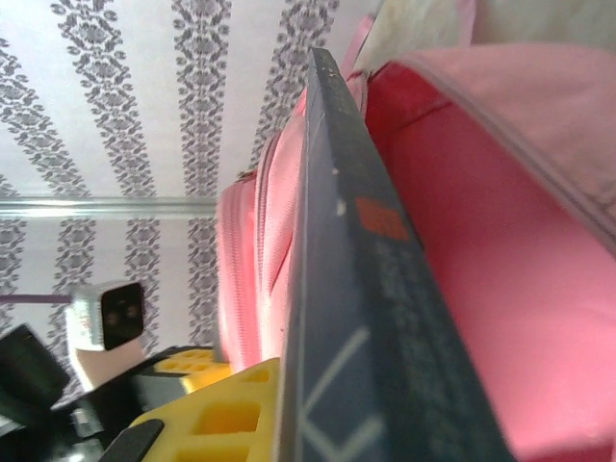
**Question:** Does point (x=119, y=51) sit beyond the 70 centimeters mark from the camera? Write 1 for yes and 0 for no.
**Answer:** 0

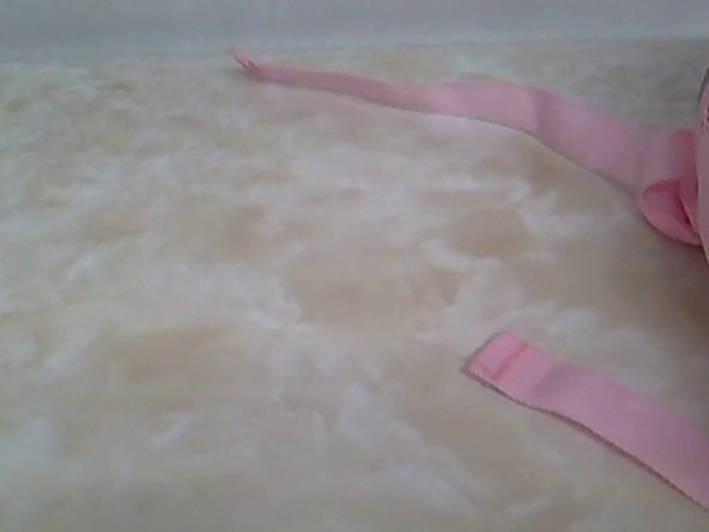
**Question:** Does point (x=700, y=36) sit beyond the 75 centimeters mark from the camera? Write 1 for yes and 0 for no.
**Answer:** 0

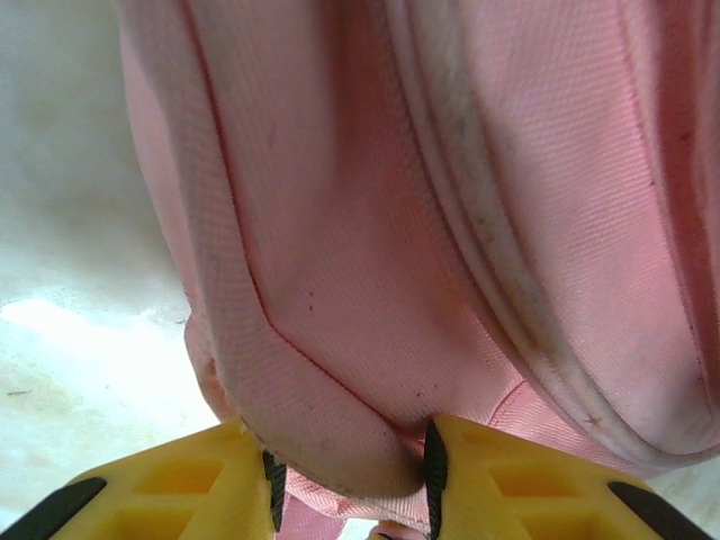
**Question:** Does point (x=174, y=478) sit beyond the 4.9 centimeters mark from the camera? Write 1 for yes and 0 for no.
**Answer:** 1

